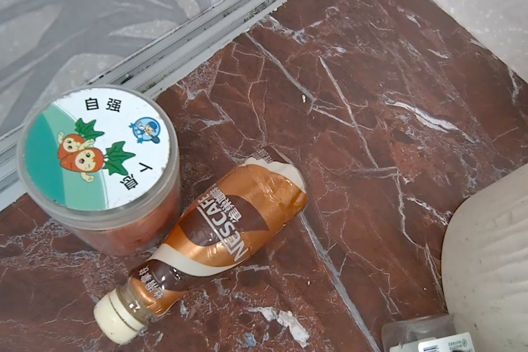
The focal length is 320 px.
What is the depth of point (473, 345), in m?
0.28
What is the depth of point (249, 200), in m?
0.23
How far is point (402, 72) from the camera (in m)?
0.41
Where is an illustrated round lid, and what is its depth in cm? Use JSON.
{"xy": [97, 139], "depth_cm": 18.6}
